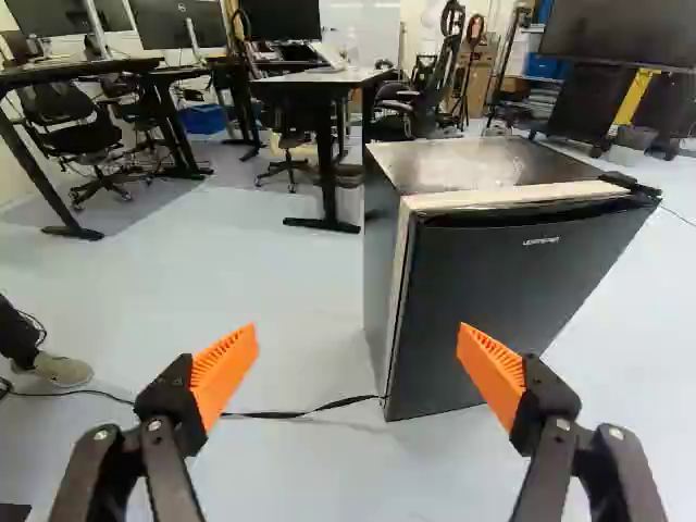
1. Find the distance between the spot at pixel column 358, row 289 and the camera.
1.39 meters
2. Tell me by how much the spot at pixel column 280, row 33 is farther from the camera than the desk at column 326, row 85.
0.90 meters
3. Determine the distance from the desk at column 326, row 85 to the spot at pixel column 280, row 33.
1.46 meters
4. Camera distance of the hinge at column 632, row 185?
0.47 meters
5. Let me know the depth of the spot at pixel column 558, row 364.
1.06 meters
